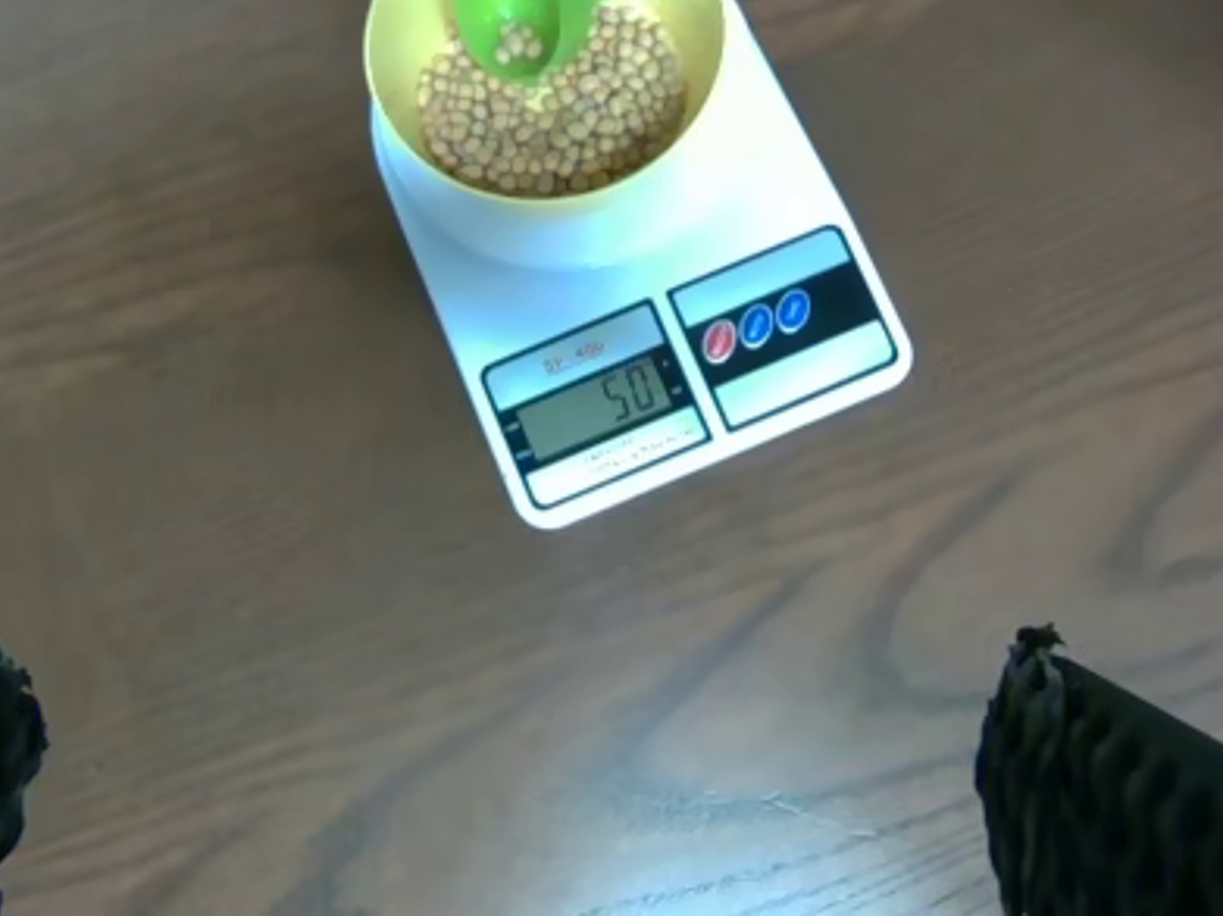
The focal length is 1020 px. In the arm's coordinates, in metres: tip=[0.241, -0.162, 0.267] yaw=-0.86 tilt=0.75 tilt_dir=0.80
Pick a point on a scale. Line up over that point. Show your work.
Scale: pixel (752, 186)
Going straight down, the gripper lands at: (575, 673)
Error right in the image: about 0.067 m
Error up in the image: about 0.172 m
Image right, in the arm's axes = (cos(yaw), sin(yaw)) = (cos(-0.86), sin(-0.86)) = (0.652, -0.758)
Image up, in the arm's axes = (-sin(yaw), cos(yaw)) = (0.758, 0.652)
Move = error right * image right + error up * image up = 0.067 * (0.652, -0.758) + 0.172 * (0.758, 0.652) = (0.174, 0.061) m
Target = tip + move = (0.241, -0.162) + (0.174, 0.061) = (0.415, -0.101) m
Distance to move = sqrt(0.174^2 + 0.061^2) = 0.184 m
Lined up to begin with (within 0.02 m)? 0.184 >= 0.02, so no
